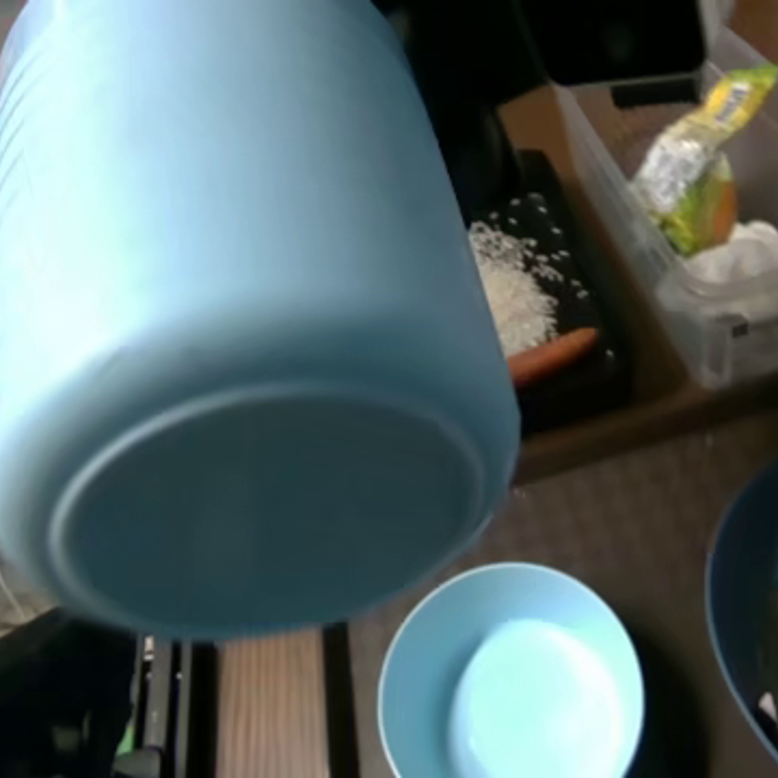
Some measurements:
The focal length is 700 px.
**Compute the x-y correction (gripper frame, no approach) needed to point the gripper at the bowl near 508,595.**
The gripper should go 38 millimetres to the right and 175 millimetres down.

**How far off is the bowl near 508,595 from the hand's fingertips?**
It's 276 millimetres.

